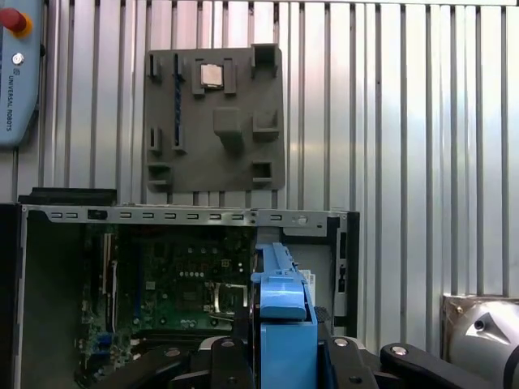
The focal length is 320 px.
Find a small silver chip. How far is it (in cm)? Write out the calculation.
Position in the image: (212, 73)
Edge pixels: (211, 64), (211, 87)
Size in pixels = 87 - 64 = 23 px
True size: about 3.5 cm
Depth = focal length * true size / size in pixels = 320 * 3.5 / 23 = 48.7 cm
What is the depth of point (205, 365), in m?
0.107
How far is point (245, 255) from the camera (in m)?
0.468
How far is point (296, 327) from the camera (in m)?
0.122
